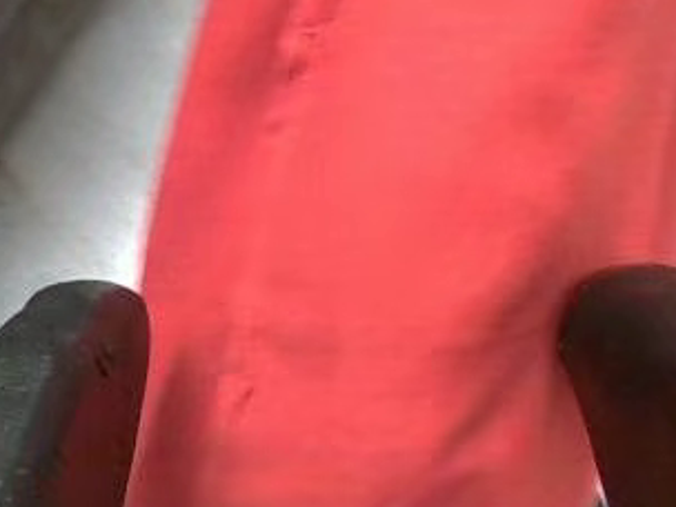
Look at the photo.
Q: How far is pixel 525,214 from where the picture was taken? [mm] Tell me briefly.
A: From where the picture was taken, pixel 525,214 is about 91 millimeters away.
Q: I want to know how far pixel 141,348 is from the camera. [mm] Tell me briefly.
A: Looking through the camera, pixel 141,348 is about 86 millimeters away.
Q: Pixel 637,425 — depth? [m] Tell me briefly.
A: Pixel 637,425 appears at a camera distance of 0.085 meters.
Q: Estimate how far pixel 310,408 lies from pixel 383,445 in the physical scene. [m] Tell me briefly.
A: A straight line from pixel 383,445 to pixel 310,408 would be 0.009 meters long.
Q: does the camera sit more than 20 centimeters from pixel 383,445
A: No
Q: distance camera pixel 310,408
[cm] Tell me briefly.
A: The camera is separated from pixel 310,408 by 9.2 centimeters.
